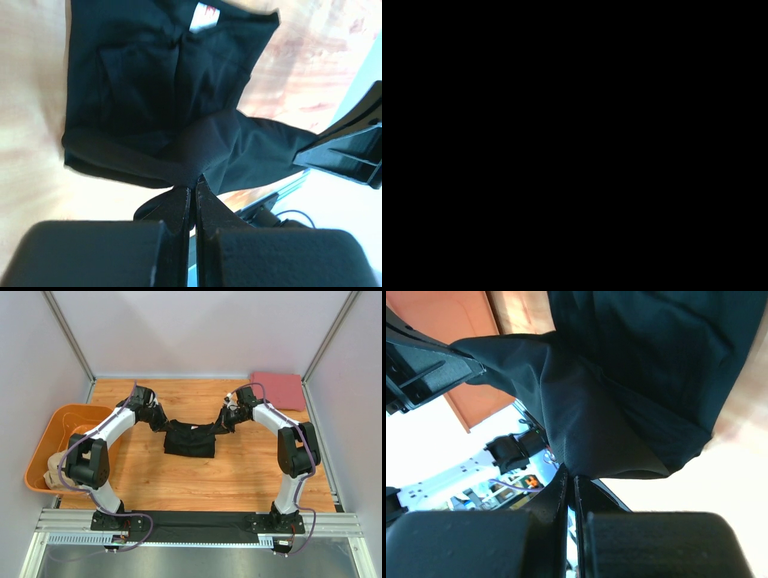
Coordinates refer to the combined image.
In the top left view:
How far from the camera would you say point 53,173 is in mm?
211

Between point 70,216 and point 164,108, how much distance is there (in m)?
0.154

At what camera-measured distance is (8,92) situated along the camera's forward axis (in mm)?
159

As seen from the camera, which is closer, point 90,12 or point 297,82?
point 90,12

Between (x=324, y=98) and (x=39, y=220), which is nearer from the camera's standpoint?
(x=39, y=220)

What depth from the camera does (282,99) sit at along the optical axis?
0.415 meters

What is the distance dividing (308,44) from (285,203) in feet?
1.990

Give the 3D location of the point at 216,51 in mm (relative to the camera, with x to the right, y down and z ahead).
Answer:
(23, -102, 255)

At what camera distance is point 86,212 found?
260 millimetres

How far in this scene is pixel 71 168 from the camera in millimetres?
217

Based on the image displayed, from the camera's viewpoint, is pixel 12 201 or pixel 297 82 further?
pixel 297 82

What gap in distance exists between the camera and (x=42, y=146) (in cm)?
19.2

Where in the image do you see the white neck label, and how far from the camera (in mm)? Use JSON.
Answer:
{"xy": [205, 16], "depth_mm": 225}

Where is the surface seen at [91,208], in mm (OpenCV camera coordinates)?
(-118, 72, 262)

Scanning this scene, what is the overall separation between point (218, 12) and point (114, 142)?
0.164 meters

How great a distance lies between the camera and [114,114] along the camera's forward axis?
21.6 cm

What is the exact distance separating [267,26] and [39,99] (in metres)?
0.251

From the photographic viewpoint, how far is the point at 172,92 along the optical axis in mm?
243
